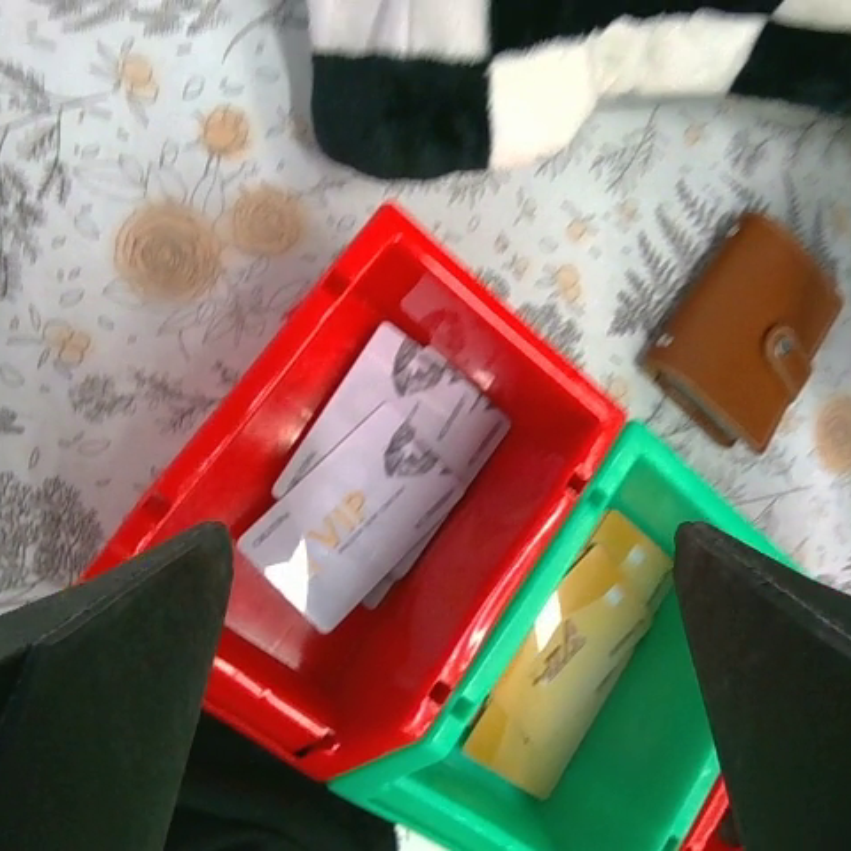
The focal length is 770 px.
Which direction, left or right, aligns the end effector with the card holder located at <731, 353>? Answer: I'd say right.
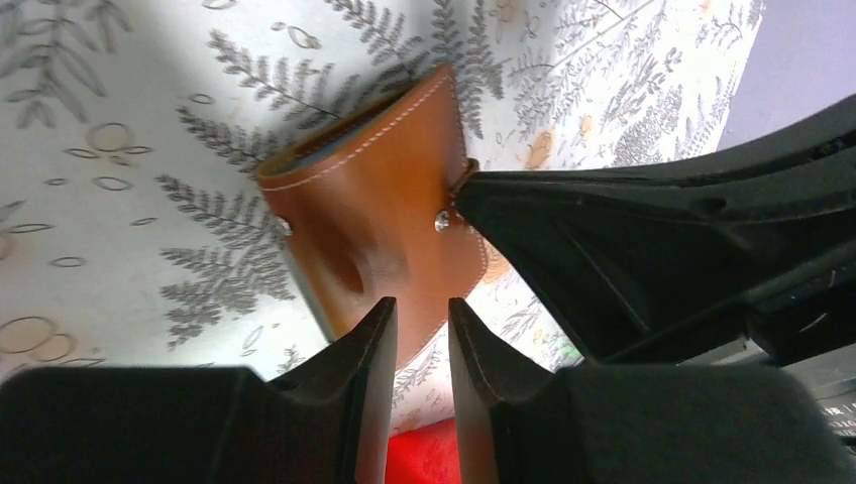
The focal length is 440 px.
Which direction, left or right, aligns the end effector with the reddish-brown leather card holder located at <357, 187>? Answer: I'd say left.
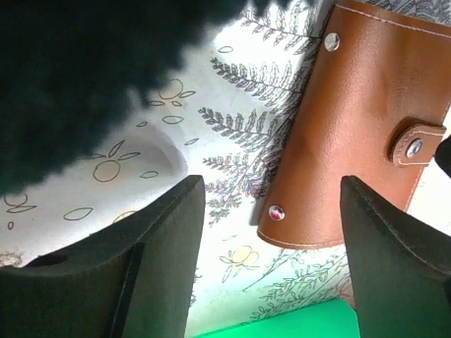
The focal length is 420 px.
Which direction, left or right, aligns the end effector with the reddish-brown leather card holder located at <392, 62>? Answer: I'd say right.
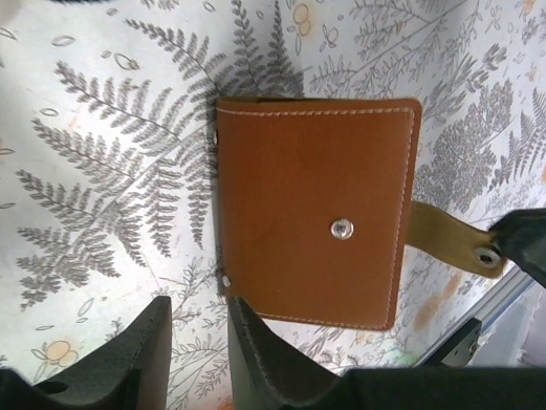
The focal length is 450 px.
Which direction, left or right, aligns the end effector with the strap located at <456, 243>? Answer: I'd say right.
